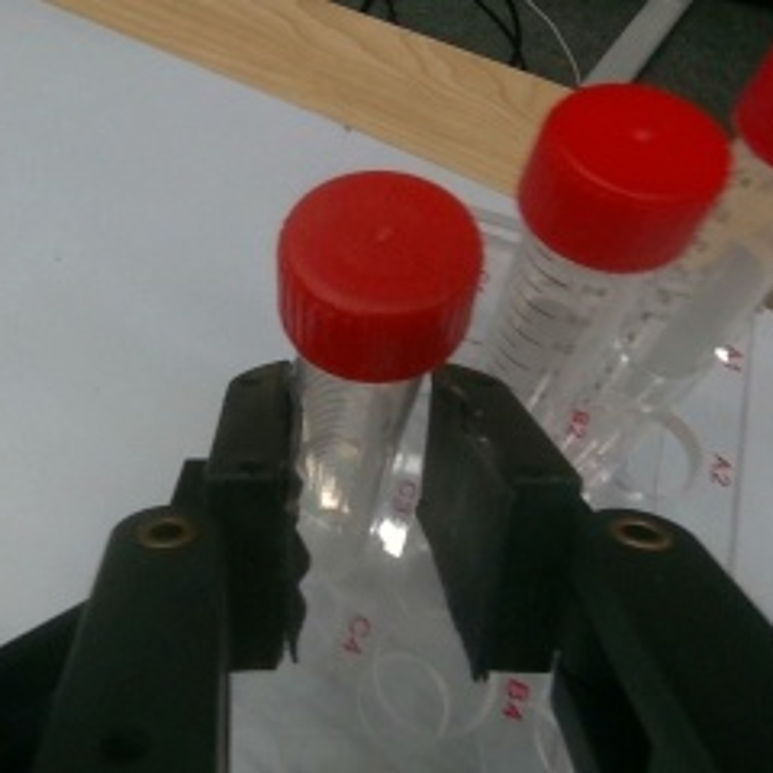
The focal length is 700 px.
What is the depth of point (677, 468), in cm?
19.4
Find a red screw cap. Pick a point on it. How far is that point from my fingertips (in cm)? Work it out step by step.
Where the fingertips would meet: at (347, 439), depth ≈ 11.2 cm
Red screw cap: at (626, 169), depth ≈ 7.4 cm
Forward = object depth - fingertip depth = 7.4 - 11.2 = -3.8 cm
Right of the fingertips ≈ 2.7 cm
Down from the fingertips ≈ -3.1 cm
Total distance = √(forward² + right² + down²) = √((-3.8)² + 2.7² + (-3.1)²) = 5.6 cm
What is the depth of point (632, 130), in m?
0.076
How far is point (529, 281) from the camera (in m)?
0.091
